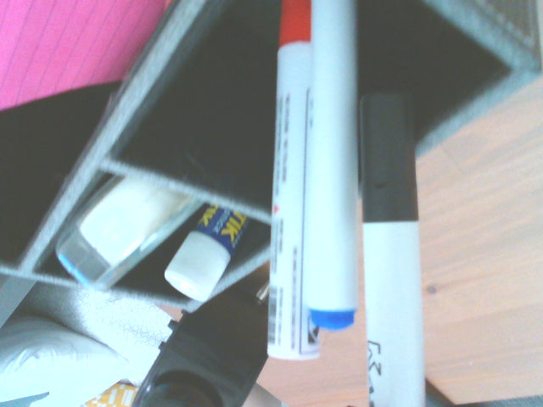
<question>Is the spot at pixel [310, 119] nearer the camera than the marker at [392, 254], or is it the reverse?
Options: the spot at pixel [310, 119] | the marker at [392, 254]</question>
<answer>the marker at [392, 254]</answer>
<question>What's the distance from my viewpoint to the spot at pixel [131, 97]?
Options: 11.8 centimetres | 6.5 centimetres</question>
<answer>11.8 centimetres</answer>
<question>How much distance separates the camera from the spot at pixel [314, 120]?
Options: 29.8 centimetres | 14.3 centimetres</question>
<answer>14.3 centimetres</answer>
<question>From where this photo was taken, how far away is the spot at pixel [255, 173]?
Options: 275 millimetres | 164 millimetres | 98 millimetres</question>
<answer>164 millimetres</answer>
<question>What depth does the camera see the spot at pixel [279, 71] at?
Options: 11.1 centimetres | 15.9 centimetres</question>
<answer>15.9 centimetres</answer>
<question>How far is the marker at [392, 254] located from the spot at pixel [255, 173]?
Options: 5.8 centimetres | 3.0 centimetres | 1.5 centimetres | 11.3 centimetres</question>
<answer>5.8 centimetres</answer>
